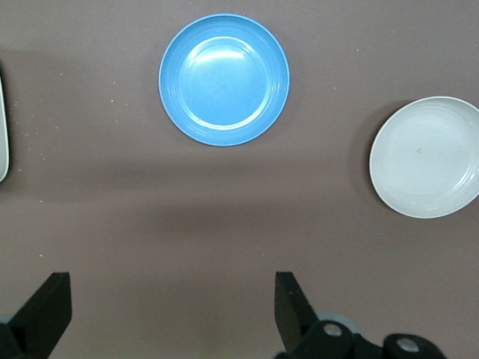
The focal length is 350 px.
What's the depth to the blue plate @ (223, 70)? Round it. 54 centimetres.
For my lab report, what is the width of the blue plate @ (223, 70)? Round it. 20 centimetres.
